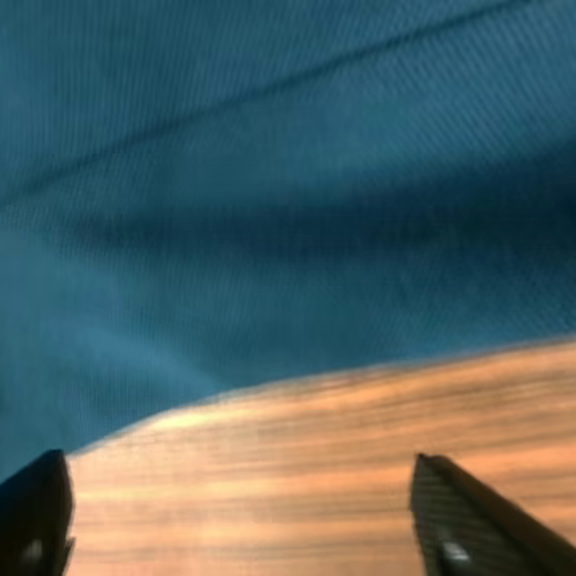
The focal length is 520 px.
From the wrist camera, does the blue fabric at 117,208 show up left or right of the gripper? Return JSON.
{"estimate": "left"}
Distance from the jaw tips to the blue fabric along the approach axis (cm)? Return JSON.
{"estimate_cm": 4.5}
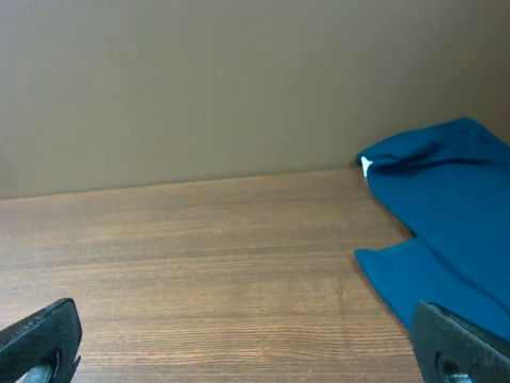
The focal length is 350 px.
From the wrist camera, does the blue fabric at 495,261 show up left or right of the gripper? Return JSON.
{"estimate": "right"}
Distance from the jaw tips to the blue fabric at 495,261 along the approach axis (cm)? Return JSON.
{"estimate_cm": 21.2}
